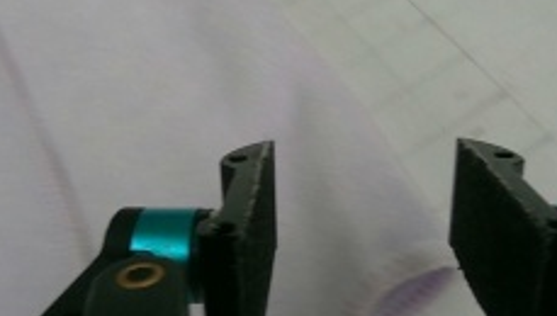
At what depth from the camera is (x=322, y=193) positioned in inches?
6.13

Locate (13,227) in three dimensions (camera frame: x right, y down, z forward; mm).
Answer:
(-83, 22, 171)

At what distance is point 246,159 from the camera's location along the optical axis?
3.91 inches

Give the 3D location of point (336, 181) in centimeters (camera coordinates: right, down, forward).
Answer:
(1.7, 0.7, 15.6)

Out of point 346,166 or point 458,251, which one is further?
point 346,166

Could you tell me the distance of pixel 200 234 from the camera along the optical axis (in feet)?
0.242

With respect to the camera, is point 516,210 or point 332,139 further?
point 332,139

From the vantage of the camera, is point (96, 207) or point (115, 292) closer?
point (115, 292)

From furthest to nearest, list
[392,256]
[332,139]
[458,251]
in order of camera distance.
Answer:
1. [332,139]
2. [392,256]
3. [458,251]

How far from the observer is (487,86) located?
164mm

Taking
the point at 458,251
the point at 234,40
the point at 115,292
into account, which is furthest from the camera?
the point at 234,40

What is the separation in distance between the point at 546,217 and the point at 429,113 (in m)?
0.094

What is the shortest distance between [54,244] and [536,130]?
14.9cm

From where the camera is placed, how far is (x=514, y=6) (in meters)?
0.178

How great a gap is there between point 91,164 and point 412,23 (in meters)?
0.119

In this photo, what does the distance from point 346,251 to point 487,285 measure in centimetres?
6.1

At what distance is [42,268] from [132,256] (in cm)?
9.8

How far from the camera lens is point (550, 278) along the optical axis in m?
0.070

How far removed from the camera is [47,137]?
7.34 inches

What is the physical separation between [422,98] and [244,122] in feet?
0.189

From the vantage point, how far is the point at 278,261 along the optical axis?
0.149m

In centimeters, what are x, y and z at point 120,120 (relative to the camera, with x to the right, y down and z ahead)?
(-5.4, -1.3, 18.4)

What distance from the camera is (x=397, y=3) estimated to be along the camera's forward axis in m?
0.188
